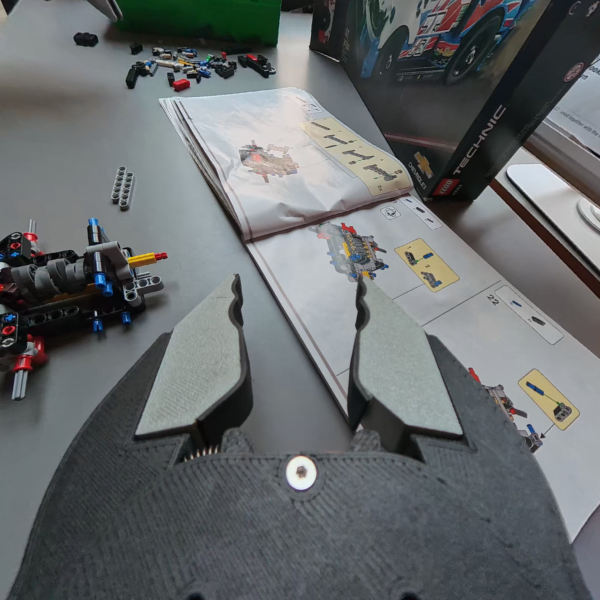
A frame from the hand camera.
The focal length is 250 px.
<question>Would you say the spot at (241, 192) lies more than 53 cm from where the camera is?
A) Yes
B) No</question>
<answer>B)</answer>
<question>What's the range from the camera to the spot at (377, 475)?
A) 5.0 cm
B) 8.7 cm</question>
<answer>A)</answer>
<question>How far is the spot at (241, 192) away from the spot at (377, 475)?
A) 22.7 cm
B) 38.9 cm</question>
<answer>A)</answer>
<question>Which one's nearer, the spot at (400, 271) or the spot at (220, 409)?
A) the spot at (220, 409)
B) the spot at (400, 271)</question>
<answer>A)</answer>
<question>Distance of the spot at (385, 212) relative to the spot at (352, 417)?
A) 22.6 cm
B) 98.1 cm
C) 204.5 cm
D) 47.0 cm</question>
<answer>A)</answer>
